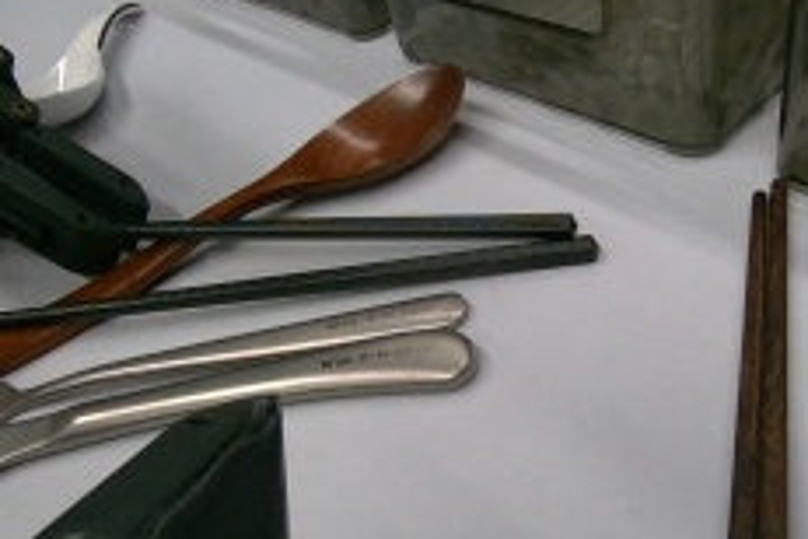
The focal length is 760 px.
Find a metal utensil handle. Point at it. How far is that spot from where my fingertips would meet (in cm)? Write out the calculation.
Where the fingertips would meet: at (577, 418), depth ≈ 11.2 cm
Metal utensil handle: at (421, 362), depth ≈ 19.4 cm
Forward = object depth - fingertip depth = 19.4 - 11.2 = 8.2 cm
Right of the fingertips ≈ -3.3 cm
Down from the fingertips ≈ -0.9 cm
Total distance = sqrt(forward^2 + right^2 + down^2) = sqrt(8.2^2 + (-3.3)^2 + (-0.9)^2) = 8.9 cm
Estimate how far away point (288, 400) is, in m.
0.20
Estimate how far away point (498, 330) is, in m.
0.20
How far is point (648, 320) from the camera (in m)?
0.20
